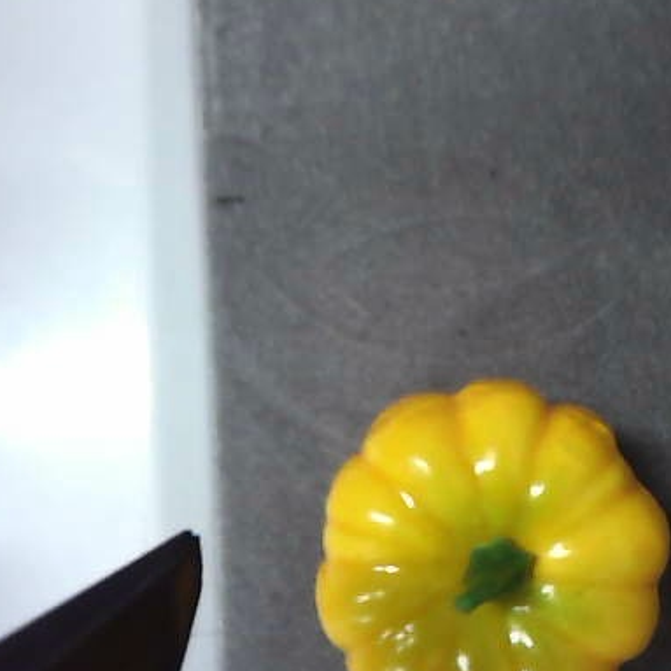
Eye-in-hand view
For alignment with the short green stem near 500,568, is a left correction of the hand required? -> No.
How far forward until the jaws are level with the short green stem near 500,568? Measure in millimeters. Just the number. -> 31
